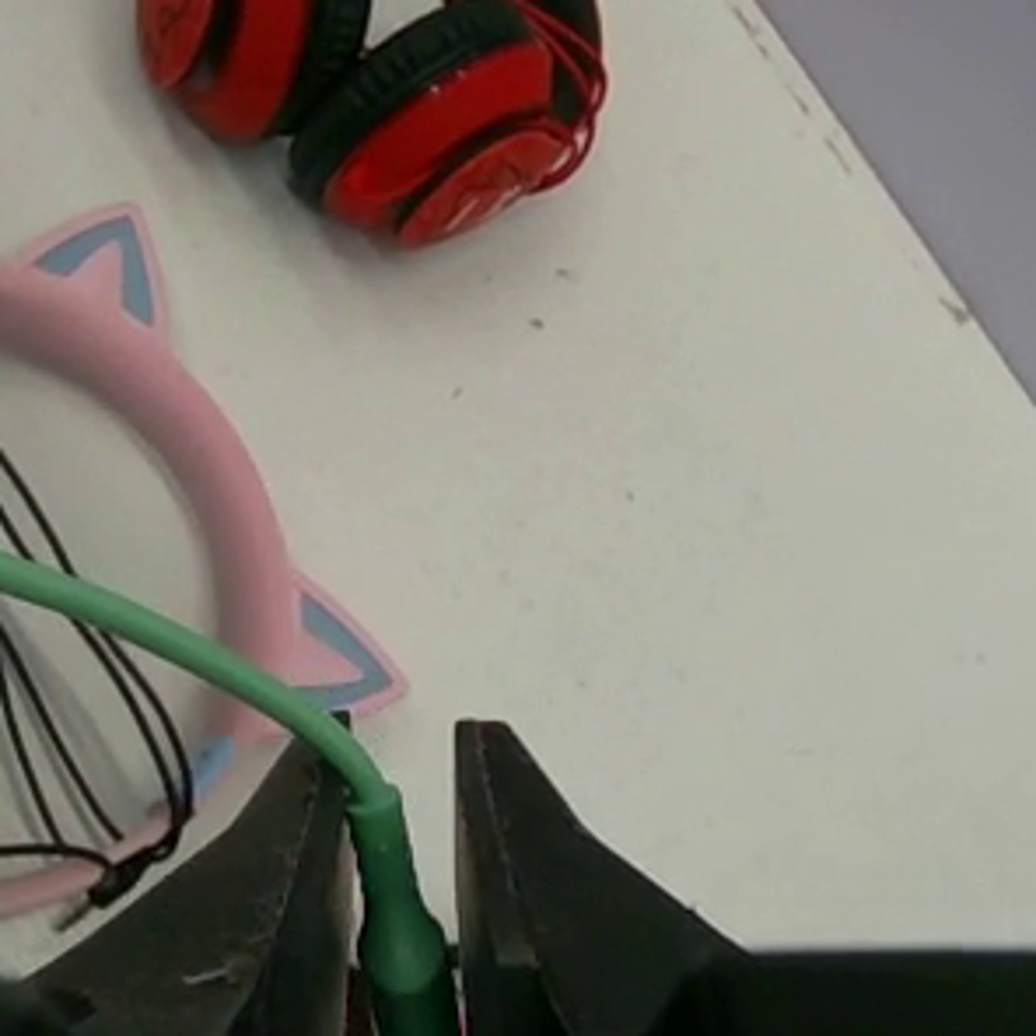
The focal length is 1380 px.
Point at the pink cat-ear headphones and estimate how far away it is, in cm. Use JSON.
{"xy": [71, 306], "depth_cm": 39.3}
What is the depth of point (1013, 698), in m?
0.54
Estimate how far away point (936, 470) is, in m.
0.56
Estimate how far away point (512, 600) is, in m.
0.46
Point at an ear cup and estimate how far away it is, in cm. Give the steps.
Location: (460, 78)
Edge pixels: (298, 195), (537, 35)
Span in the image = √((537 − 298)² + (195 − 35)²) = 288 px
Physical span ≈ 9.0 cm
Distance = focal length × physical span / span in the image = 1380 × 9.0 / 288 = 43.1 cm
